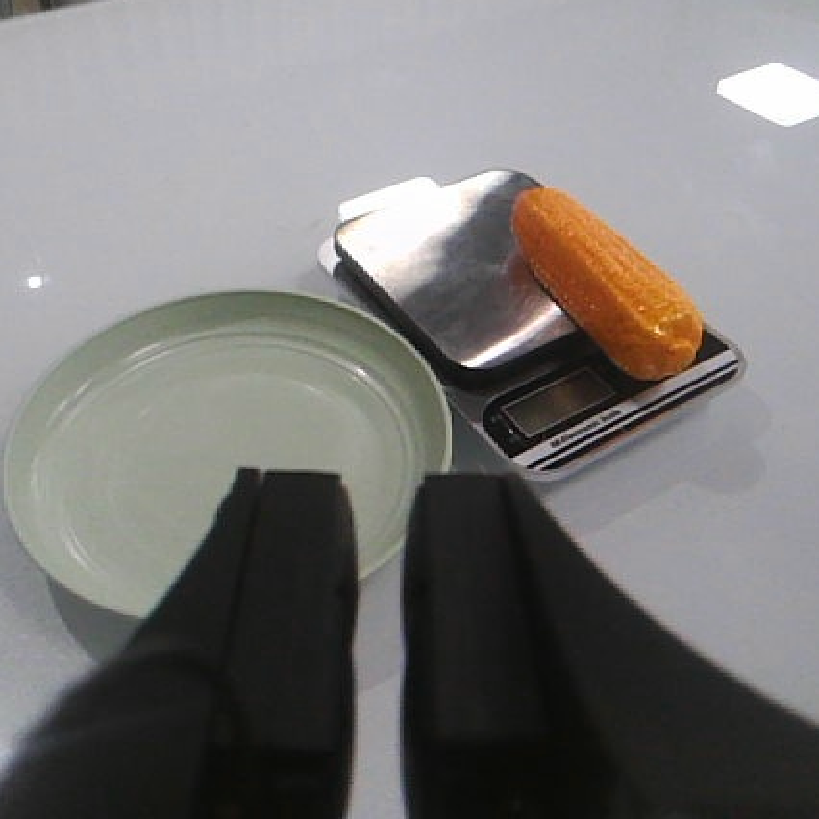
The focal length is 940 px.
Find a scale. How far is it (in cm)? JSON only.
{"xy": [429, 256], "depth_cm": 50.8}
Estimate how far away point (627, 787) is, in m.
0.060
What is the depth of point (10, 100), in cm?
71.4
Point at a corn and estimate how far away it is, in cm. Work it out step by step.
Location: (612, 291)
Endpoints: (569, 314), (636, 248)
Size in the image = √((636 - 569)² + (314 - 248)²) = 94 px
True size ≈ 4.5 cm
Distance from the camera = focal length × true size / size in the image = 940 × 4.5 / 94 = 45.0 cm
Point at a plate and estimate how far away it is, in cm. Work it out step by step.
Location: (129, 443)
Endpoints: (4, 486), (447, 406)
Size in the image = √((447 - 4)² + (486 - 406)²) = 450 px
True size ≈ 19.5 cm
Distance from the camera = focal length × true size / size in the image = 940 × 19.5 / 450 = 40.7 cm
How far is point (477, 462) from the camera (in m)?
0.442
